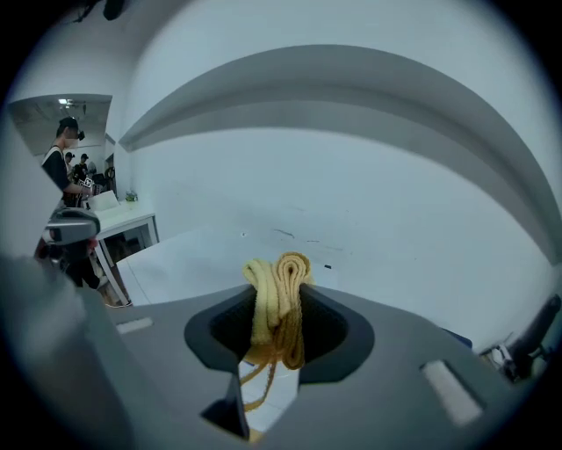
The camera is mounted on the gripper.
**Please give distance of the cloth at x=282, y=272 from pixel x=210, y=300.**
53 millimetres

**Please give distance of pixel x=359, y=246 from pixel x=335, y=257.**
87 millimetres

**Please give distance of pixel x=304, y=267 from pixel x=327, y=245.**
345 millimetres

**Please give distance of pixel x=289, y=201 from pixel x=332, y=301.**
373 millimetres

**Where along the depth axis is pixel x=335, y=257, counting from the camera?**
411 millimetres

**Can you tell if pixel x=332, y=301 is more than 110 millimetres away from the camera?**
no

**Identify whichever of the cloth at x=282, y=272 and pixel x=289, y=201 lies farther from the camera.**
pixel x=289, y=201

**Give me the range from the camera to pixel x=304, y=267.**
98 millimetres

